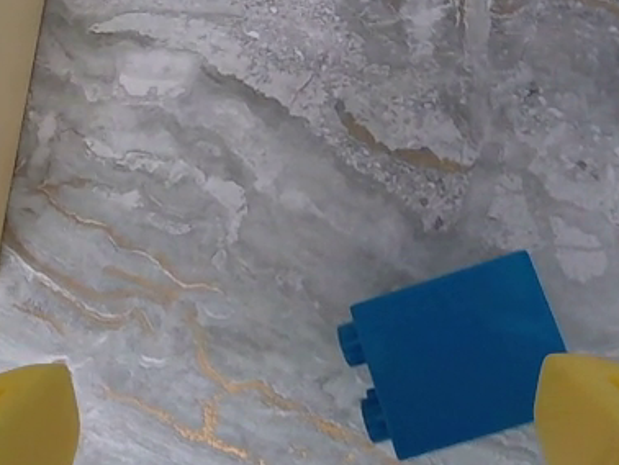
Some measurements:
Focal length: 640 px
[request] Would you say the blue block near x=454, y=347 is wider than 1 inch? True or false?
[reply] True.
